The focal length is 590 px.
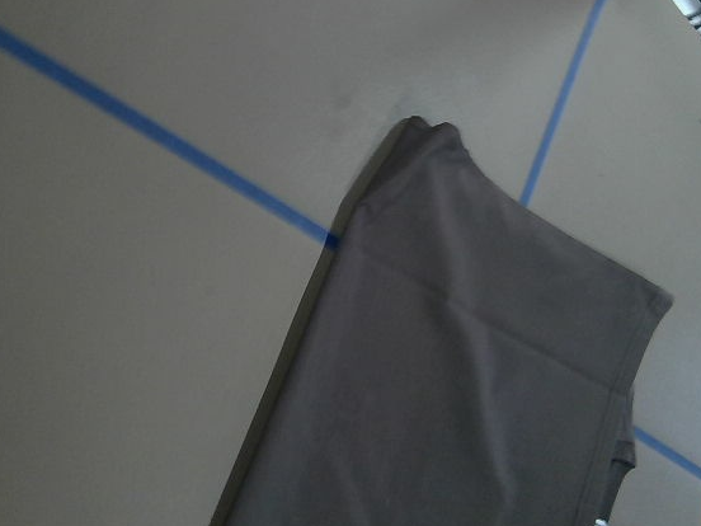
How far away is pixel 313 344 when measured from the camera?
37.8 centimetres

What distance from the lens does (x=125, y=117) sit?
32.1 cm

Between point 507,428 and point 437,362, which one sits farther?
point 507,428

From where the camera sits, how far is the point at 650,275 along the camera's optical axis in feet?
1.859

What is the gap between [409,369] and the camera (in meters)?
0.418

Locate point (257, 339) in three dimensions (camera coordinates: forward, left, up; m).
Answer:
(0.360, 0.057, -0.047)

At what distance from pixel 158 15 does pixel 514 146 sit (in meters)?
0.282

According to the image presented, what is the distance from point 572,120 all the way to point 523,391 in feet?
0.770

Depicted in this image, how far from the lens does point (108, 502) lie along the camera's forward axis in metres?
0.317

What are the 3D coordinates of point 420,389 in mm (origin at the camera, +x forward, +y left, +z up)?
(423, -50, -90)

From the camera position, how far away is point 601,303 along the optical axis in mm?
524

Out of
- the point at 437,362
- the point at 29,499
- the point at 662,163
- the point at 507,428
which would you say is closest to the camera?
the point at 29,499

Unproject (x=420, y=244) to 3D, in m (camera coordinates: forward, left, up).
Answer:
(0.423, -0.050, 0.013)

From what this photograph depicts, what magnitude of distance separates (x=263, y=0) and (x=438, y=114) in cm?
14.7

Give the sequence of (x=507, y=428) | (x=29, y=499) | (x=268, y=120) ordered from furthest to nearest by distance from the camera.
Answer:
(x=507, y=428), (x=268, y=120), (x=29, y=499)

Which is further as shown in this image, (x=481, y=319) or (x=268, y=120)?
(x=481, y=319)

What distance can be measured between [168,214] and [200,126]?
0.055 metres

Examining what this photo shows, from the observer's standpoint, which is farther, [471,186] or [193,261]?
[471,186]

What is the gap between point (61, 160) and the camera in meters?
0.306

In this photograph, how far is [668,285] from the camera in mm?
583

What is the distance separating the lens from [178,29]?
33.7 cm

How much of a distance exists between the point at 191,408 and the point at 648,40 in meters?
0.530

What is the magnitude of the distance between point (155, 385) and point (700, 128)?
58.8 centimetres
